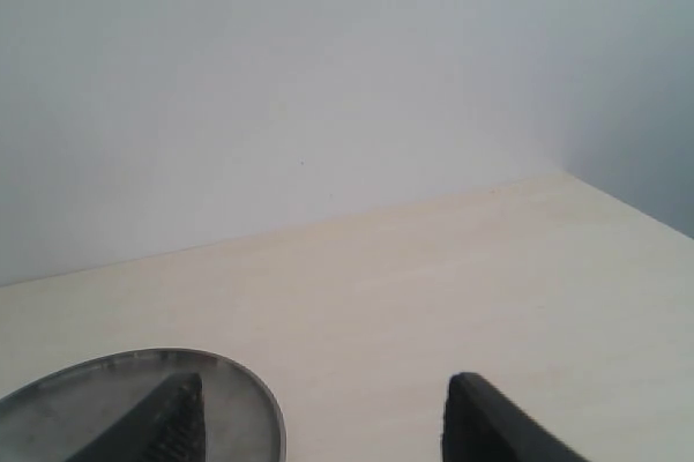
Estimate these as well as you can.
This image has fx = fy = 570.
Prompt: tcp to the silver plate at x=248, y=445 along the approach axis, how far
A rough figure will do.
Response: about 9 inches

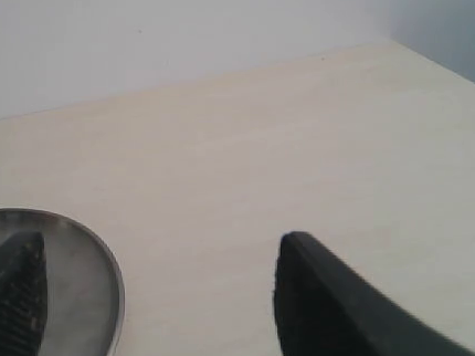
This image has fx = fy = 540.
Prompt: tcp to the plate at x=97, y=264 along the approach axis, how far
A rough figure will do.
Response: about 10 inches

